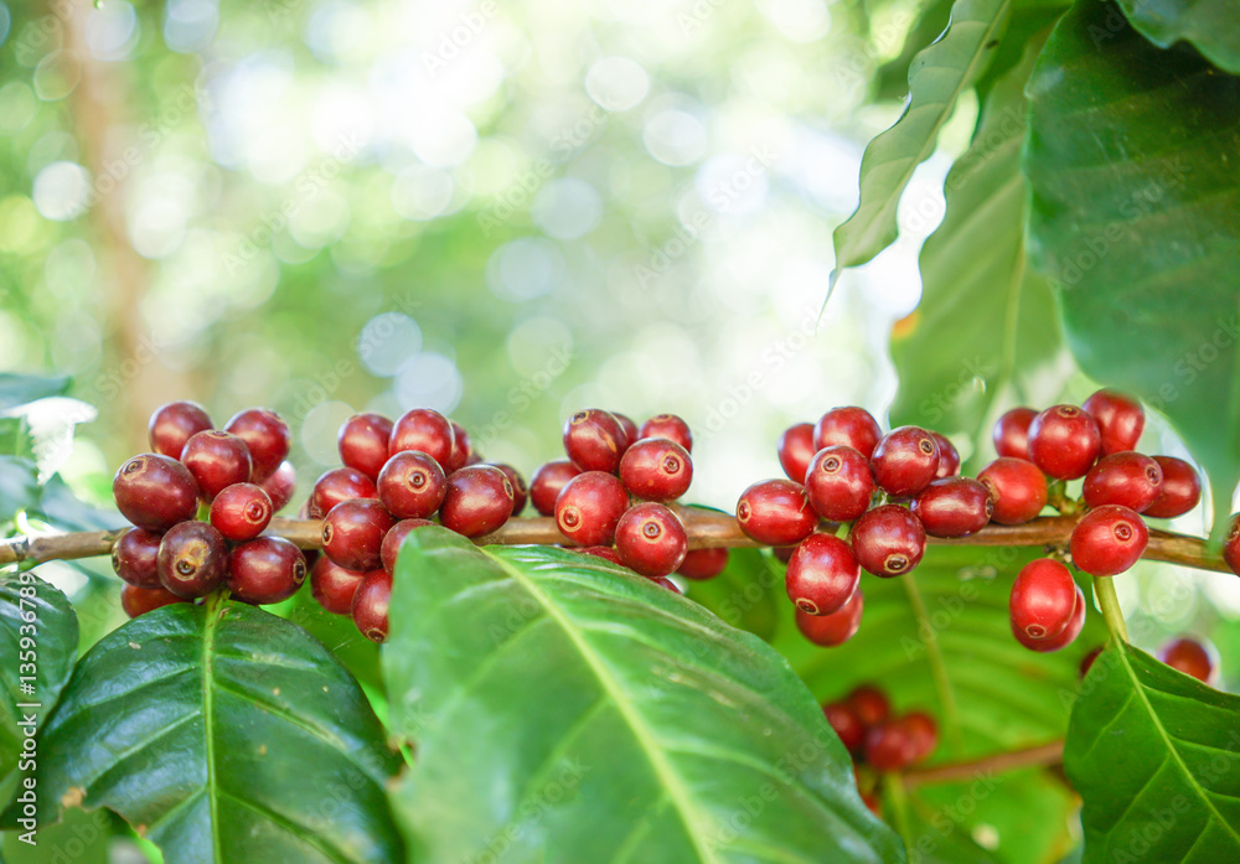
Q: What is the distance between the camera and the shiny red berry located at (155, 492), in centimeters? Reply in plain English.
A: In this image, the depth of the shiny red berry located at (155, 492) is roughly 18.6 cm.
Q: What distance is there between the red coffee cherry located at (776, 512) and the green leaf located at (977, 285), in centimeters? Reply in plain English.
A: The 3D distance between the red coffee cherry located at (776, 512) and the green leaf located at (977, 285) comes to 12.8 cm.
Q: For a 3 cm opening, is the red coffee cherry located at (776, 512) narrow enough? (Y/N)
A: Y
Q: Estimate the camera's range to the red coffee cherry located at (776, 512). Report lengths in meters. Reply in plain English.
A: The distance from the camera to the red coffee cherry located at (776, 512) is 0.191 m.
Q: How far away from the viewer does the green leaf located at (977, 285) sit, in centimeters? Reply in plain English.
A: From the viewpoint of this photo, the green leaf located at (977, 285) is 28.6 cm away.
